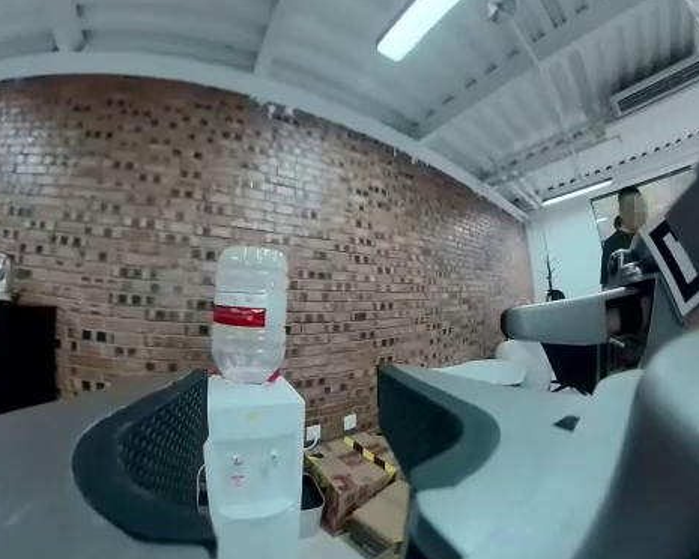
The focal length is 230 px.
- Give me the range from the camera to pixel 445,149.
A. 28.2 ft
B. 15.4 ft
C. 8.3 ft
- C
- Give me the range from the camera to pixel 465,194.
A. 14.4 ft
B. 8.4 ft
- B
- Give me the range from the camera to pixel 217,209.
A. 2.0 ft
B. 3.2 ft
- B
- Give me the range from the camera to pixel 239,51.
A. 3.4 ft
B. 4.8 ft
C. 2.4 ft
- A
- Give me the range from the camera to pixel 302,238.
A. 8.1 ft
B. 4.1 ft
- B
- Give me the range from the camera to pixel 304,272.
A. 2.0 ft
B. 1.0 ft
C. 4.1 ft
D. 0.5 ft
- C
- Tell me how far into the scene pixel 465,359 sits, measured from the camera.
A. 19.9 ft
B. 11.9 ft
C. 7.1 ft
- C
- Roughly how far is pixel 302,238 from pixel 465,359 in the actual scene?
A. 6.5 ft
B. 10.0 ft
- A
